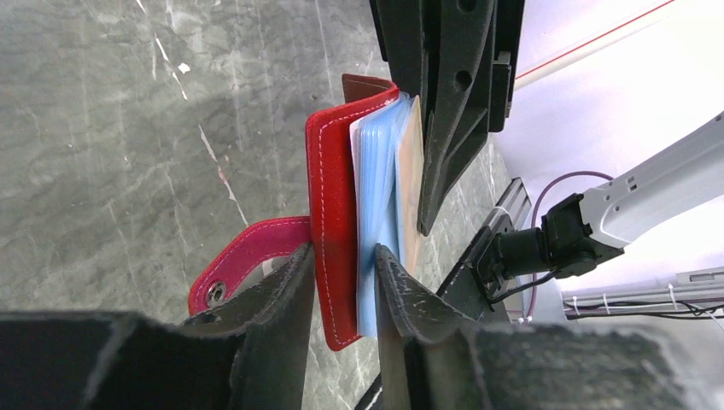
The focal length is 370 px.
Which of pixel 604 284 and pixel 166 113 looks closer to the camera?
pixel 166 113

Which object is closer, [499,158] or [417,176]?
[417,176]

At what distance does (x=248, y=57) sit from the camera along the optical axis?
10.65 inches

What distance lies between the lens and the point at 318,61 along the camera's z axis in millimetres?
336

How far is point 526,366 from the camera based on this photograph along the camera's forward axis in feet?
0.103

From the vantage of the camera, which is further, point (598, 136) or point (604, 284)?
point (604, 284)

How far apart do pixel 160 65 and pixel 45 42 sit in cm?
5.3

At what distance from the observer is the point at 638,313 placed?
70.4cm

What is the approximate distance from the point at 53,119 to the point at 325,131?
139 millimetres

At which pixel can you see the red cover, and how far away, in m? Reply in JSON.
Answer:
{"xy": [335, 213], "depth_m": 0.131}

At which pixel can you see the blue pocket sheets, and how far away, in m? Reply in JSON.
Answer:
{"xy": [376, 213], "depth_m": 0.139}

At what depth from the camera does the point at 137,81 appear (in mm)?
202

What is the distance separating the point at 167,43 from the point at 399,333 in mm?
235

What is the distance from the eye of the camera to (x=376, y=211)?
0.139 meters

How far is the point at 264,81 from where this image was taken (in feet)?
0.907

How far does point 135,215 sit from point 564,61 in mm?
571

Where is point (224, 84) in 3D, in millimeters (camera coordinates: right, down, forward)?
(-92, -83, 248)

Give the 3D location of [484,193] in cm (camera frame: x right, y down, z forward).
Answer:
(19.6, -2.2, 58.5)

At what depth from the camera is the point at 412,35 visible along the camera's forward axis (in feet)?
0.559
